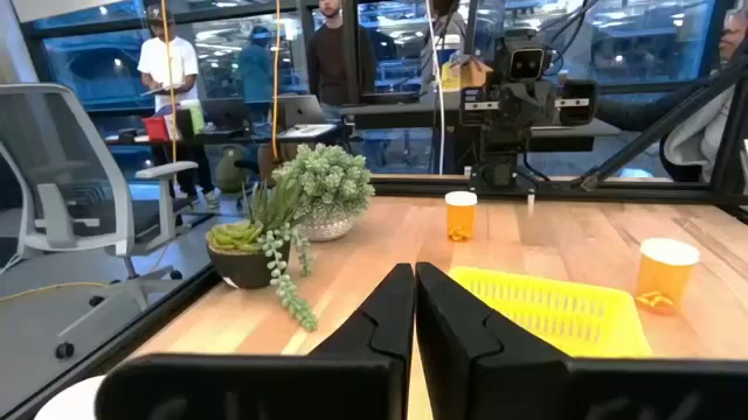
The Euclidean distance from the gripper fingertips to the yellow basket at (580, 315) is 30 cm.
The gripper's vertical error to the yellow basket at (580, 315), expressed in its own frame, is 15 cm down.
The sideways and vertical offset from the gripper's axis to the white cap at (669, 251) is 27 cm right and 10 cm down.
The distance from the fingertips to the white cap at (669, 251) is 38 cm.
